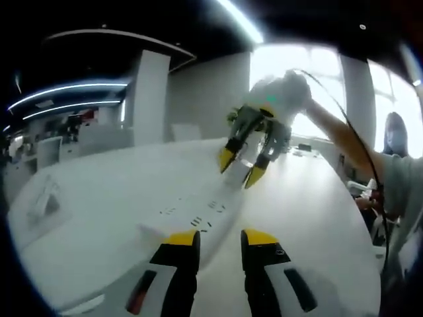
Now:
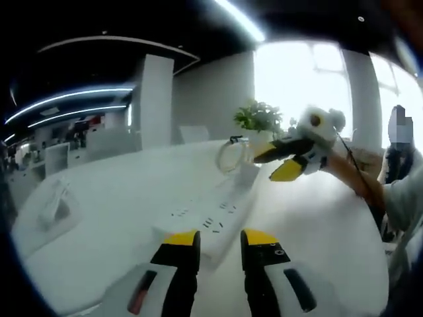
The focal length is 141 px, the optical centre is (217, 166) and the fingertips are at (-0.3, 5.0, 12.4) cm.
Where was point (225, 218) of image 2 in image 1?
[213, 217]
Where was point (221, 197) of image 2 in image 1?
[210, 196]
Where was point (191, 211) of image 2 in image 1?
[179, 209]
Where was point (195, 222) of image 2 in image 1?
[184, 220]
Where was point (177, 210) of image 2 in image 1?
[166, 208]
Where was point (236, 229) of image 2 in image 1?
[225, 229]
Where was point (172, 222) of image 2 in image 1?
[161, 220]
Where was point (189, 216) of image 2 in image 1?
[177, 215]
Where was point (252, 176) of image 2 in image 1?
[242, 176]
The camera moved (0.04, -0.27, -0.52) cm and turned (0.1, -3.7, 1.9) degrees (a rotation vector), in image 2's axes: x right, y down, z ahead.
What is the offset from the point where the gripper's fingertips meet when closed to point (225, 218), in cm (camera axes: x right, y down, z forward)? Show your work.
In image 1: (213, 217)
Lens distortion: small
With the camera's turn undone = (213, 217) rotated by (-0.1, 3.7, -1.9) degrees = (224, 217)
Parallax in x = 224 - 225 = -1 px, too small to triangulate
Depth by eye ≈ 17.4 cm
Right of the camera ≈ 1.0 cm
Down from the camera ≈ 6.7 cm
Offset = (right, down, depth) - fingertips = (1.0, 6.7, 17.4) - (-0.3, 5.0, 12.4) = (1.3, 1.7, 5.0) cm
Between the fingers? no
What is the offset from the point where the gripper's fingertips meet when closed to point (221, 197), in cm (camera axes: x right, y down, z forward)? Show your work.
In image 1: (210, 196)
Lens distortion: small
With the camera's turn undone = (210, 196) rotated by (-0.1, 3.7, -1.9) degrees = (220, 196)
Parallax in x = 220 - 221 = -1 px, too small to triangulate
Depth by eye ≈ 22.4 cm
Right of the camera ≈ 0.8 cm
Down from the camera ≈ 4.9 cm
Offset = (right, down, depth) - fingertips = (0.8, 4.9, 22.4) - (-0.3, 5.0, 12.4) = (1.1, -0.1, 10.0) cm
Between the fingers? no
